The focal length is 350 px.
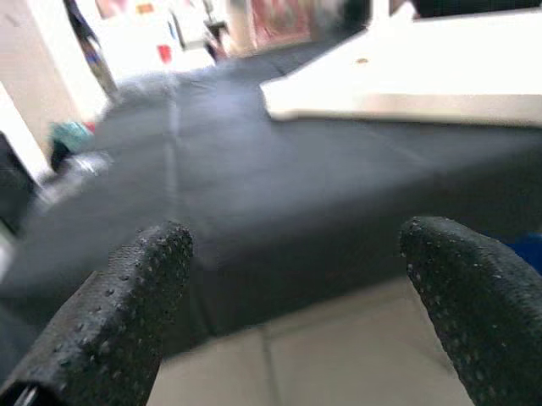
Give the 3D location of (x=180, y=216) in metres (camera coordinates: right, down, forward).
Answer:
(-0.082, 0.012, 0.305)

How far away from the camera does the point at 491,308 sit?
6.4cm

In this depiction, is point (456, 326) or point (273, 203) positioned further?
point (273, 203)

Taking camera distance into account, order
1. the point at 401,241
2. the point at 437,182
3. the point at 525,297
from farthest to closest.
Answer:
the point at 437,182 → the point at 401,241 → the point at 525,297

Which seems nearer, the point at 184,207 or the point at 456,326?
the point at 456,326

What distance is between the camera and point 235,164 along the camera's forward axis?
1.234 ft

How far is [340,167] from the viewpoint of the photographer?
1.076 feet

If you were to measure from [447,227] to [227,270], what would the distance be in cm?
21.1

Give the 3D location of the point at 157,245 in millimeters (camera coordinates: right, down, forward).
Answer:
(-27, 10, 81)

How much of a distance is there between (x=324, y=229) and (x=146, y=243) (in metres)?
0.22

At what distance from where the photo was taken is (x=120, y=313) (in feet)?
0.20

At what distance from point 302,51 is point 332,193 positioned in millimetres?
659

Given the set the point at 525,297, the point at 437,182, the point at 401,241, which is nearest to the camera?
the point at 525,297

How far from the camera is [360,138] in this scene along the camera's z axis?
37.6 cm

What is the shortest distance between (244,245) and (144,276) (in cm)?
21.0

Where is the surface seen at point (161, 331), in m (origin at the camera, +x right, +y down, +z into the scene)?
(-0.025, 0.028, 0.075)

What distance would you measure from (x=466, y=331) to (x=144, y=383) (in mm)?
65

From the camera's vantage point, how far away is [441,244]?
0.267 ft

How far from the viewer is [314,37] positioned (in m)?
0.97

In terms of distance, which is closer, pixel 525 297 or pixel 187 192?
pixel 525 297

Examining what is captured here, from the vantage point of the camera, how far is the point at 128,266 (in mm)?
72

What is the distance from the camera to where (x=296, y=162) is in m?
0.35

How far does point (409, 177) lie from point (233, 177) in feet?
0.55
